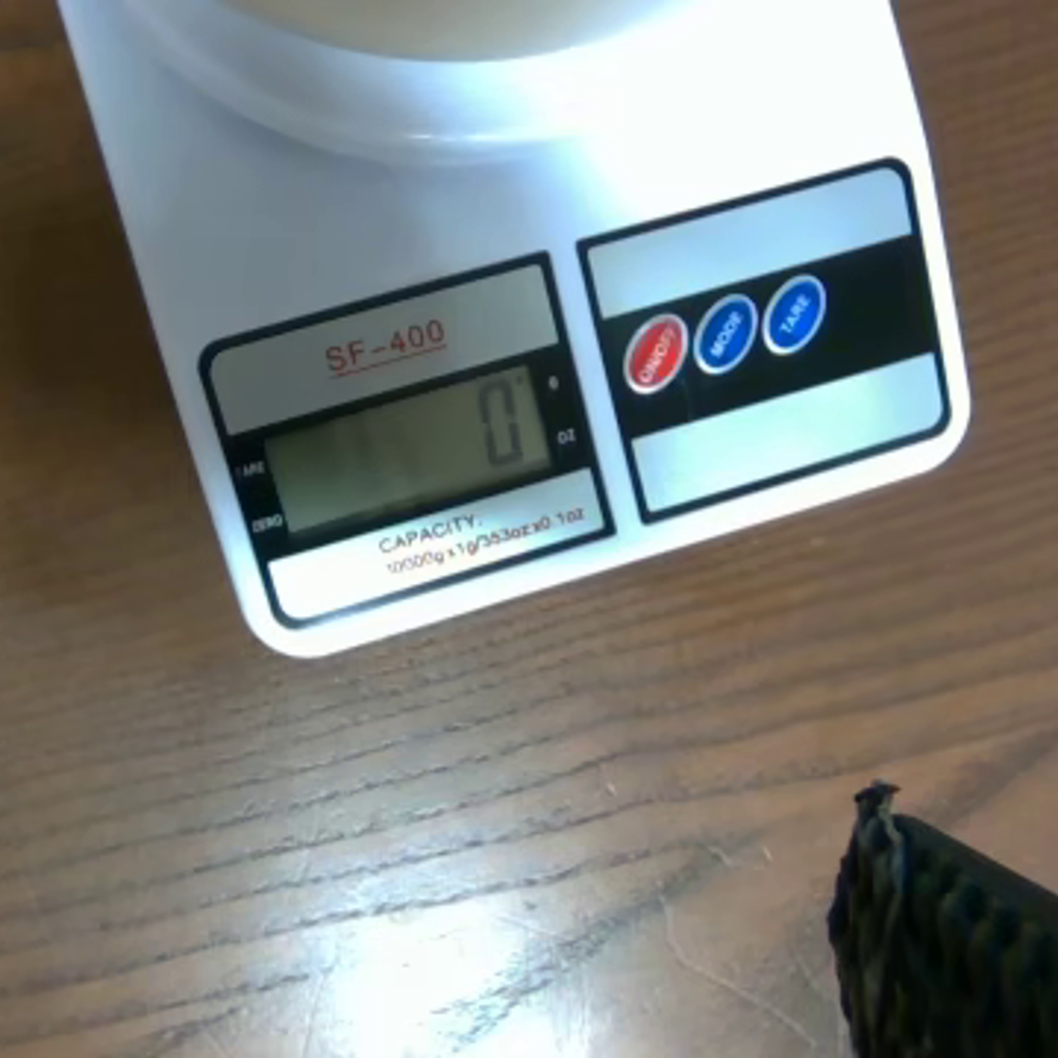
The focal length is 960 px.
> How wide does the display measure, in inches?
0.8 inches.
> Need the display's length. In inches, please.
2.0 inches.
